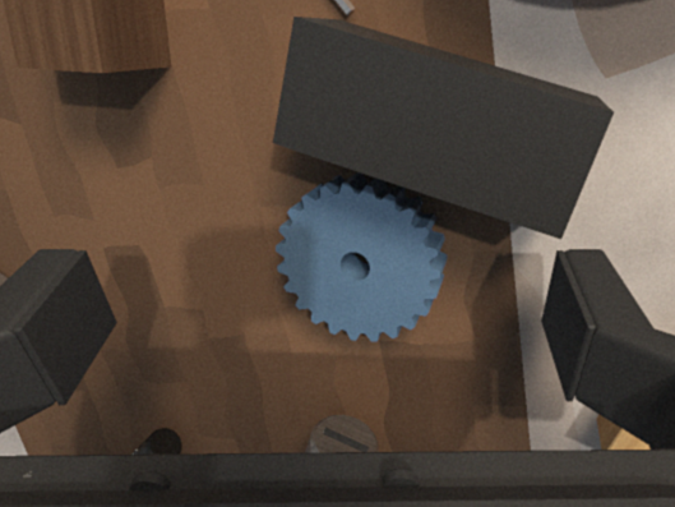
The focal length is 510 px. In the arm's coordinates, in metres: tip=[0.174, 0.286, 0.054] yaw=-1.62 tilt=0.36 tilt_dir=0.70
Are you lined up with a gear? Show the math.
Gear: at (371, 235)
Going straight down, the gripper lands at: (360, 247)
Error right in the image ≈ 0.003 m
Error up in the image ≈ 0.003 m
Image right, in the arm's axes = (cos(yaw), sin(yaw)) = (cos(-1.62), sin(-1.62)) = (-0.049, -0.999)
Image up, in the arm's axes = (-sin(yaw), cos(yaw)) = (0.999, -0.049)
Move = error right × image right + error up × image up = 0.003 × (-0.049, -0.999) + 0.003 × (0.999, -0.049) = (0.003, -0.003) m
Goal = tip + move = (0.174, 0.286) + (0.003, -0.003) = (0.177, 0.283) m
Distance to move = √(0.003² + (-0.003)²) = 0.004 m
Lined up (within 0.02 m)? 0.004 < 0.02, so yes
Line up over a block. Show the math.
Block: at (439, 123)
Going straight down, the gripper lands at: (360, 247)
Error right in the image ≈ 0.024 m
Error up in the image ≈ 0.038 m
Image right, in the arm's axes = (cos(yaw), sin(yaw)) = (cos(-1.62), sin(-1.62)) = (-0.049, -0.999)
Image up, in the arm's axes = (-sin(yaw), cos(yaw)) = (0.999, -0.049)
Move = error right × image right + error up × image up = 0.024 × (-0.049, -0.999) + 0.038 × (0.999, -0.049) = (0.037, -0.026) m
Goal = tip + move = (0.174, 0.286) + (0.037, -0.026) = (0.211, 0.260) m
Distance to move = √(0.037² + (-0.026)²) = 0.045 m
Lined up to begin with (within 0.02 m)? 0.045 ≥ 0.02, so no
